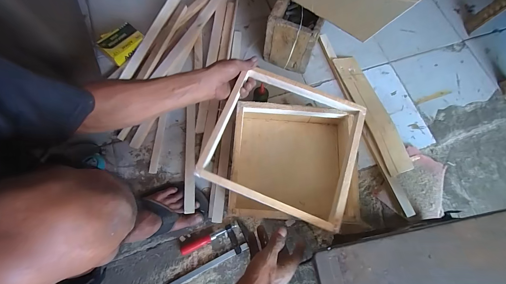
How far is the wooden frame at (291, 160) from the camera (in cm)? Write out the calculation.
Opposite edges: (205, 145), (348, 198)
Actual size: about 30.6 cm
Size in the image = sqrt((348 - 205)^2 + (198 - 145)^2) = 153 px
Focal length: about 230 px
Distance from the camera = focal length * actual size / size in the image = 230 * 30.6 / 153 = 46.0 cm
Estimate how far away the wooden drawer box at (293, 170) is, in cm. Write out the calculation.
Opposite edges: (232, 162), (356, 162)
Actual size: about 31.9 cm
Size in the image = 356 - 232 = 124 px
Distance from the camera = focal length * actual size / size in the image = 230 * 31.9 / 124 = 59.2 cm
